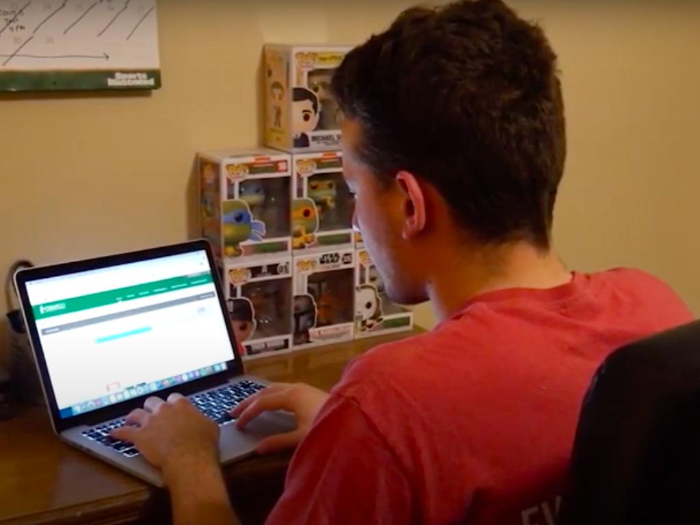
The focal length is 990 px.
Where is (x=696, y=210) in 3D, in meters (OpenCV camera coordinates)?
(0.83, -0.12, 2.37)

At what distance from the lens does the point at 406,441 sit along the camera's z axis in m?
0.88

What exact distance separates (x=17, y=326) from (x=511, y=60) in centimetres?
89

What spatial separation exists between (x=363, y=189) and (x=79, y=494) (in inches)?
20.5

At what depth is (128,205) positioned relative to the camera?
1662 mm

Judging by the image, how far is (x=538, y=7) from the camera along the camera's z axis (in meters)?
1.99

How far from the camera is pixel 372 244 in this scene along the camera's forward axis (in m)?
1.13

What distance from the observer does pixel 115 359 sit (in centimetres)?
145

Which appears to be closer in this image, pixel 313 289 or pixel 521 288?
pixel 521 288

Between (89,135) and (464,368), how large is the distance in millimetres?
914

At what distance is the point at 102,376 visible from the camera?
143 cm

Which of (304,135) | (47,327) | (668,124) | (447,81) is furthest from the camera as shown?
(668,124)

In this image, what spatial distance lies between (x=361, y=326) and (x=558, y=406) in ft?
2.84

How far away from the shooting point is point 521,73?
40.3 inches

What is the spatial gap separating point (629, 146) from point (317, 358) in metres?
0.95

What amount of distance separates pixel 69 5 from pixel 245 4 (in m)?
0.30

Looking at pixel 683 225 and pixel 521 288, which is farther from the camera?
pixel 683 225

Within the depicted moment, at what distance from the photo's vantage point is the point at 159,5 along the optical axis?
1.61m

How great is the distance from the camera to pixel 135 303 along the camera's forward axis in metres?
1.49

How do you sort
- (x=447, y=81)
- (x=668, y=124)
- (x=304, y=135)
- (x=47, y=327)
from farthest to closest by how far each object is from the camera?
1. (x=668, y=124)
2. (x=304, y=135)
3. (x=47, y=327)
4. (x=447, y=81)

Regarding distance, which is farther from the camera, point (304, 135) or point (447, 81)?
point (304, 135)

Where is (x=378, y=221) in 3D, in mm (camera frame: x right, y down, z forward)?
(31, -45, 1092)

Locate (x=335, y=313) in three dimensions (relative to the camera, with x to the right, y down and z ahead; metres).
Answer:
(-0.03, 0.09, 1.78)
